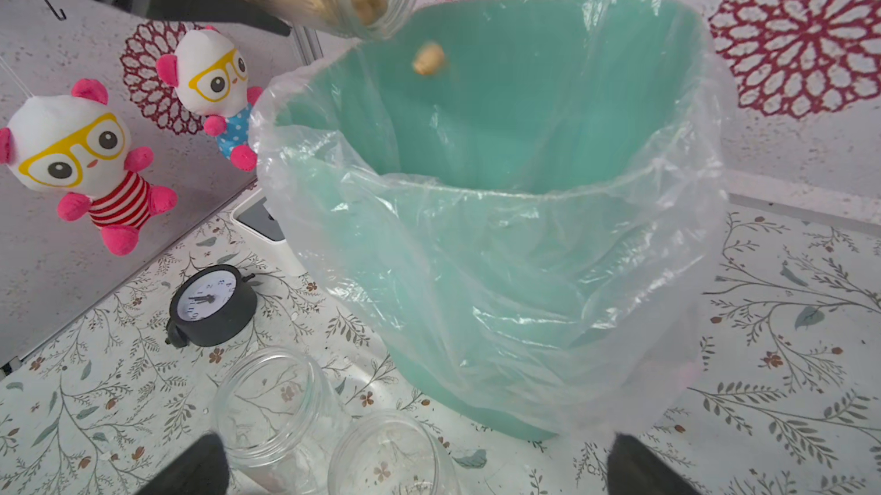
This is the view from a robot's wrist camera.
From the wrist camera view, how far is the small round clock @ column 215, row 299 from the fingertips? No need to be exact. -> Approximately 0.44 m.
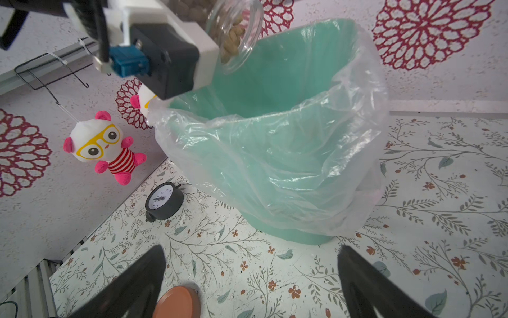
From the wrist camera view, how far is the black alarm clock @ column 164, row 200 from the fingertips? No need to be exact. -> Approximately 0.43 m.
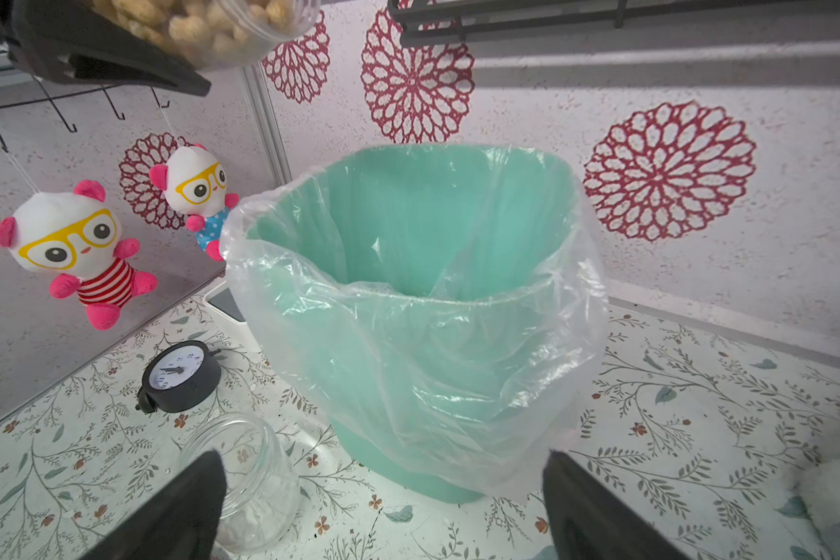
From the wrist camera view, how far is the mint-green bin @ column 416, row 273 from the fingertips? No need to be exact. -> Approximately 0.31 m.
